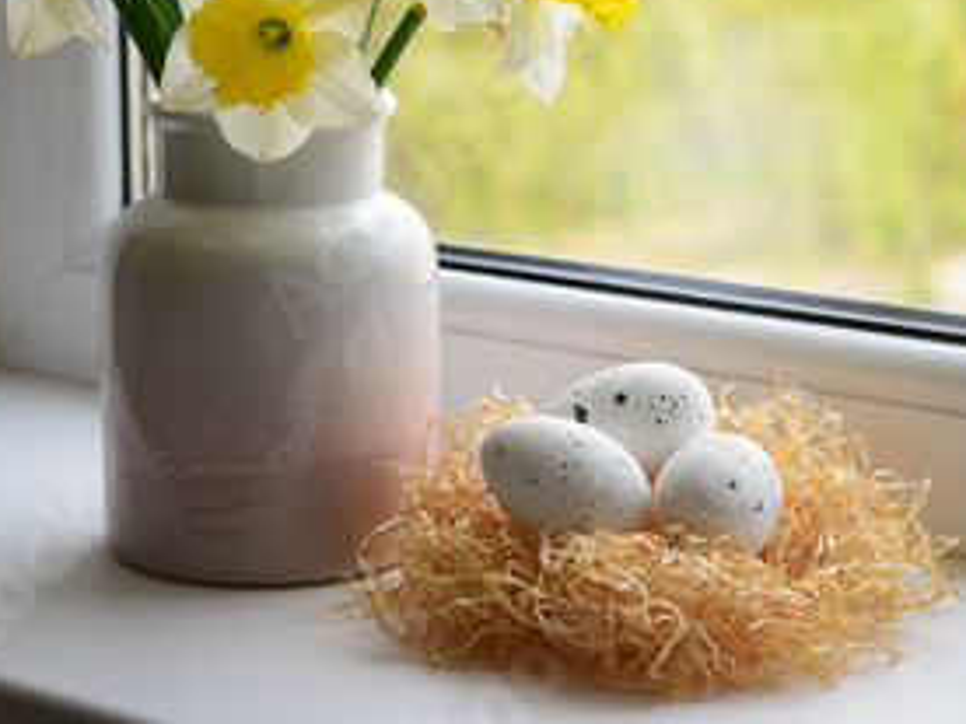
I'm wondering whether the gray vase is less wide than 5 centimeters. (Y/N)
N

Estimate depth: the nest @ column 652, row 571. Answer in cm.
about 89.7 centimeters

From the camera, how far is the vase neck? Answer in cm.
about 96.5 centimeters

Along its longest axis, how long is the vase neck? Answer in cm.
about 7.4 centimeters

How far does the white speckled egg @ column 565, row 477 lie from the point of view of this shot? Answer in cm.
about 92.2 centimeters

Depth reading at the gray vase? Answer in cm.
about 95.7 centimeters

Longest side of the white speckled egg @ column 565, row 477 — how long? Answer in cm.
about 5.5 centimeters

